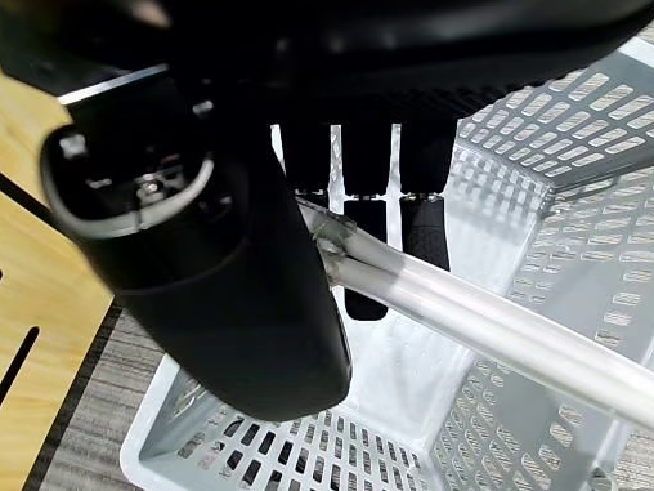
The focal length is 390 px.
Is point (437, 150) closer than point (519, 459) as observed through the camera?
Yes

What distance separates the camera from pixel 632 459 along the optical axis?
1.706ft

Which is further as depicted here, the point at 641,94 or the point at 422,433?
the point at 422,433

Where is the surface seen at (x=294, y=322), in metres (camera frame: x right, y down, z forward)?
(-0.006, 0.013, 0.067)

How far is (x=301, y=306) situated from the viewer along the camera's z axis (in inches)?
2.62

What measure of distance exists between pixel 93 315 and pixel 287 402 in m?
0.584

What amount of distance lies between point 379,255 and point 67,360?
0.581m

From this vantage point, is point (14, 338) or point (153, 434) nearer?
point (153, 434)

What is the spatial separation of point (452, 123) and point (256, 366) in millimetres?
86

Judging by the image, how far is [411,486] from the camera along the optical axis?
0.336m

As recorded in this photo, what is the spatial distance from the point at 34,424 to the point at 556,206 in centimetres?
66.9

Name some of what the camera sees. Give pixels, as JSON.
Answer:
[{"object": "white perforated plastic shopping basket", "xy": [597, 181]}]

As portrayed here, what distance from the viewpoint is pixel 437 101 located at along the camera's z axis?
70 mm

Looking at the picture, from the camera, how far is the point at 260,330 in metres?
0.064

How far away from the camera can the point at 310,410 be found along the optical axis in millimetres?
89

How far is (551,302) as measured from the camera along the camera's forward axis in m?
0.340

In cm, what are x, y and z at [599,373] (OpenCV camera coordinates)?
(7.2, 3.4, 10.2)

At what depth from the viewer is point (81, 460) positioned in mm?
603
